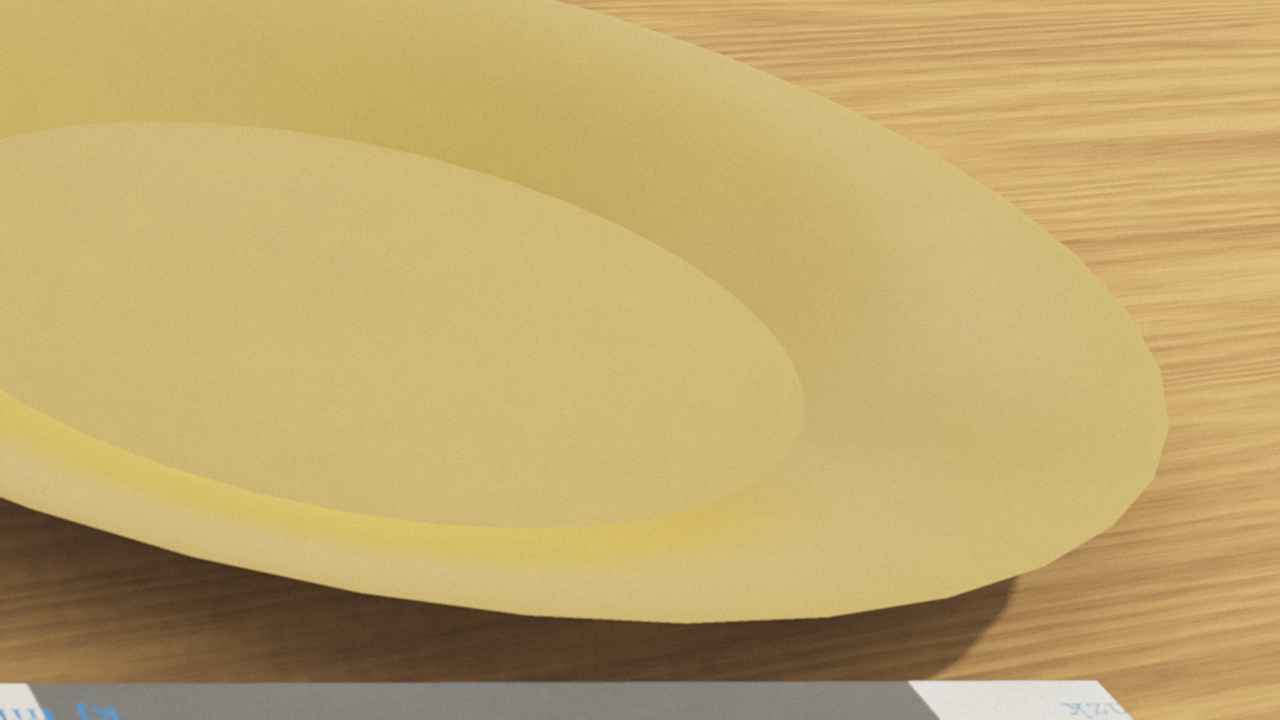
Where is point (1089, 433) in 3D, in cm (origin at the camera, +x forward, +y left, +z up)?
(61.4, -5.9, -1.0)

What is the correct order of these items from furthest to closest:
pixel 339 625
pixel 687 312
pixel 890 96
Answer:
1. pixel 890 96
2. pixel 687 312
3. pixel 339 625

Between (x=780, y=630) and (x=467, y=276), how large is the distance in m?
0.09

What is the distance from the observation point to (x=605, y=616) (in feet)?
1.74

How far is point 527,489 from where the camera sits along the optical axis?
1.924ft

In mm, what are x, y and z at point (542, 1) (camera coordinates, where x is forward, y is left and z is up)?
(720, 15, 55)

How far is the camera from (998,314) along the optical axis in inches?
25.64

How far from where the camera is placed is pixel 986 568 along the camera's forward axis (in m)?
0.56

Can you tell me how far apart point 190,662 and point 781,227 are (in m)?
0.17

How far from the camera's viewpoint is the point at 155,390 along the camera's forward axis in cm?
58.9

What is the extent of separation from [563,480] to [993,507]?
0.06 meters

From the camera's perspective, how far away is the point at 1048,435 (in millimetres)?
613

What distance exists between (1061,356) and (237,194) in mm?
118

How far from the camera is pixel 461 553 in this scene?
0.55 metres

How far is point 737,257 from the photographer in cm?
66.9

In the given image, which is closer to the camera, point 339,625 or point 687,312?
point 339,625

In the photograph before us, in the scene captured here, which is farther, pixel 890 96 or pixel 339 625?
pixel 890 96

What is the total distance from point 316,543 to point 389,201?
5.30 inches

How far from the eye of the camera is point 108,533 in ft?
1.83

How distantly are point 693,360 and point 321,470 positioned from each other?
0.08 meters

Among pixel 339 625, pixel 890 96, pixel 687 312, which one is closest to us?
pixel 339 625

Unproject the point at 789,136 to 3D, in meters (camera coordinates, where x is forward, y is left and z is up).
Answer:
(0.696, -0.022, 0.033)

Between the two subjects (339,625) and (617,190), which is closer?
(339,625)
